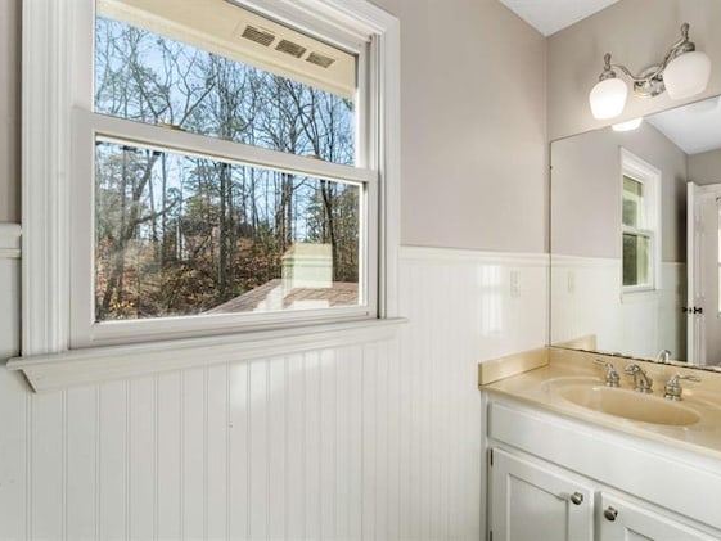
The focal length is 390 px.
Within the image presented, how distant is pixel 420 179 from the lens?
135 centimetres

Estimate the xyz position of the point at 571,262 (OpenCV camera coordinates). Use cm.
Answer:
(100, -4, 181)

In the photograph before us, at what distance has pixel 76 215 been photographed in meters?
0.80

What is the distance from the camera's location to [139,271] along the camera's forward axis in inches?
35.5

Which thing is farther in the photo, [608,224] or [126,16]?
[608,224]

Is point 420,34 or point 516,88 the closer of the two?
point 420,34

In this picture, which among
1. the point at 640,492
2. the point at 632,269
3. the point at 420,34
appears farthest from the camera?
the point at 632,269

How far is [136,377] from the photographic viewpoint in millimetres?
838

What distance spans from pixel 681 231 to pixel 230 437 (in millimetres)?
1788

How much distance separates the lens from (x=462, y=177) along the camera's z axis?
4.83ft

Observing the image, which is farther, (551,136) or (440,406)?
(551,136)

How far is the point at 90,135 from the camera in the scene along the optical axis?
82 centimetres

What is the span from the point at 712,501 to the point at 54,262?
1.62 meters

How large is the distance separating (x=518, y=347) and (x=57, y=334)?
5.19ft

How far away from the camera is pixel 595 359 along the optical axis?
1675 mm

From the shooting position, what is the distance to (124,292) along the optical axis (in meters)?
0.88

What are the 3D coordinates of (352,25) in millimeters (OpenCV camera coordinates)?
(-22, -758, 1207)

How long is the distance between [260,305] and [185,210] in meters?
0.30

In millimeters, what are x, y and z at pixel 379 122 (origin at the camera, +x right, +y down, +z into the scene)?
(64, -475, 1252)

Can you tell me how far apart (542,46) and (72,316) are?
2141 mm

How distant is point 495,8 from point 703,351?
1607 millimetres

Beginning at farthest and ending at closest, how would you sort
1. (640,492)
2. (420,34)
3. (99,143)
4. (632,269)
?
(632,269) → (420,34) → (640,492) → (99,143)

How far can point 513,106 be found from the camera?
1690 mm
